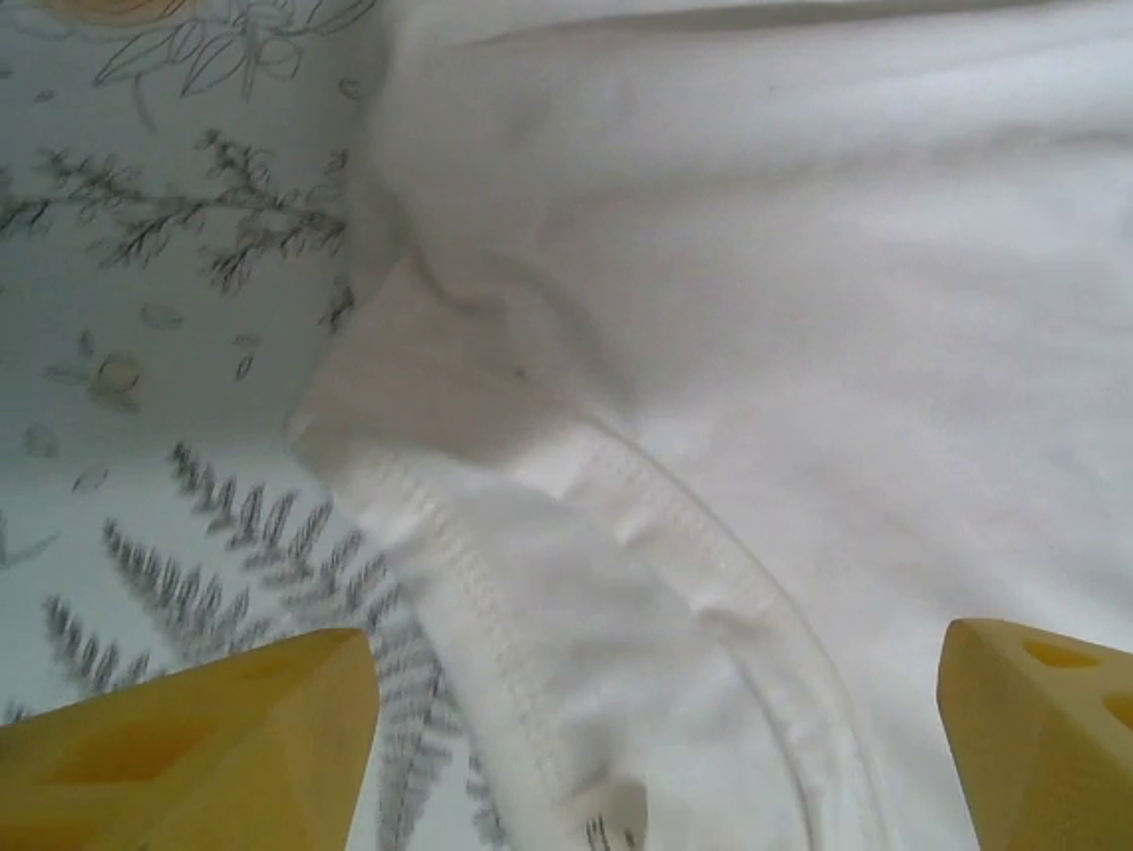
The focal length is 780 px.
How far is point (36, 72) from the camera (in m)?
0.160
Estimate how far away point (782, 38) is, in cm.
18.2
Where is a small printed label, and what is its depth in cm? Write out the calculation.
Position in the image: (611, 810)
Endpoints: (581, 816), (647, 816)
Apparent span = 647 − 581 = 66 px
True span ≈ 1.4 cm
Depth = focal length × true span / apparent span = 780 × 1.4 / 66 = 16.5 cm
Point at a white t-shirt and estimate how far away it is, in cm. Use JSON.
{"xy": [798, 339], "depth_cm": 17.7}
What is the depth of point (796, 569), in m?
0.173
